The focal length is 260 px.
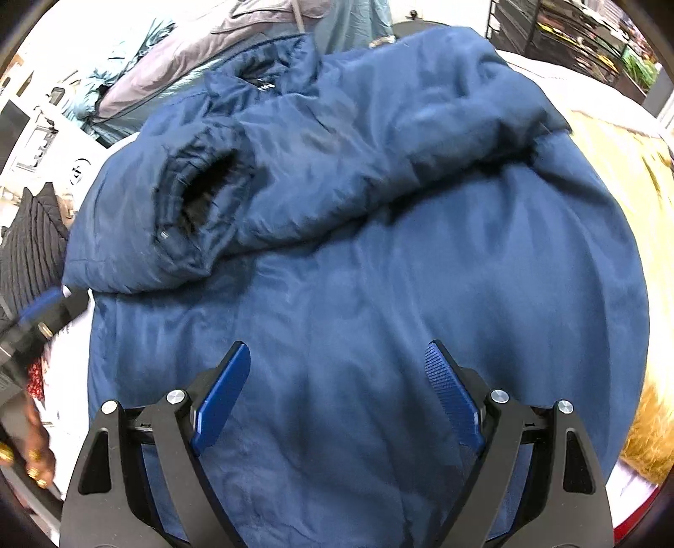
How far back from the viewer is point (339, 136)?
227 millimetres

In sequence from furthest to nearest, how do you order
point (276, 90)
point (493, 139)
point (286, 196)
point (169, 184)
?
point (276, 90) > point (286, 196) > point (169, 184) > point (493, 139)

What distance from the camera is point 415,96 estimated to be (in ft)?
0.606

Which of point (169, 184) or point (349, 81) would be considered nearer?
point (169, 184)

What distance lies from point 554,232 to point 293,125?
0.849 ft

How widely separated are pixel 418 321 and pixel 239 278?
0.156m

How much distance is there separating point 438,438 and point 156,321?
0.274 meters

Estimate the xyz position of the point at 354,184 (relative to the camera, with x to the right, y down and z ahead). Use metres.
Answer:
(0.013, -0.060, 0.168)

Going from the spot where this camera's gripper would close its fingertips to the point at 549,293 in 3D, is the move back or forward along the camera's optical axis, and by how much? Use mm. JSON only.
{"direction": "back", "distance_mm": 27}

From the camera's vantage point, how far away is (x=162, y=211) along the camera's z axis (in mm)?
152

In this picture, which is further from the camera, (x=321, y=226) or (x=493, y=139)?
(x=321, y=226)

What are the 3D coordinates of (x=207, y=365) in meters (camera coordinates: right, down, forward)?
(-0.112, 0.081, 0.196)

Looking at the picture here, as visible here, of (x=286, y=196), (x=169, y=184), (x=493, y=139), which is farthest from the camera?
(x=286, y=196)

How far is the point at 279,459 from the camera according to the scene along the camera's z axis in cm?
16.2

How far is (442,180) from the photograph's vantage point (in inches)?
6.27

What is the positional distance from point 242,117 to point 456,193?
0.268m

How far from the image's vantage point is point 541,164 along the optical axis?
0.112 meters

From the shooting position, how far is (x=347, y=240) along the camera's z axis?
200mm

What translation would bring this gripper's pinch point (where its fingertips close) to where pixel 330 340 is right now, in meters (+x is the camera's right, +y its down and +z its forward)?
(-0.005, 0.011, 0.050)

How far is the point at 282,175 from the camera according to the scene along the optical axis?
0.744 ft

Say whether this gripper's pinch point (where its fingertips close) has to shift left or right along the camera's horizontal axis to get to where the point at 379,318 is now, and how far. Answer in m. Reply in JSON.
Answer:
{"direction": "right", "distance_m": 0.028}

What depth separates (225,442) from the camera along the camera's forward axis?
0.172m

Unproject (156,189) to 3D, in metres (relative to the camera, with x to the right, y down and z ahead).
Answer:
(-0.128, -0.060, 0.146)

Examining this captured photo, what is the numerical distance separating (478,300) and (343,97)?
0.754 ft

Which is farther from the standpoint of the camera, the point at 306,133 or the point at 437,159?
the point at 306,133

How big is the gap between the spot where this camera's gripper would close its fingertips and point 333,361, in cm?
5.0

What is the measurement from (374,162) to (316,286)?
0.102 m
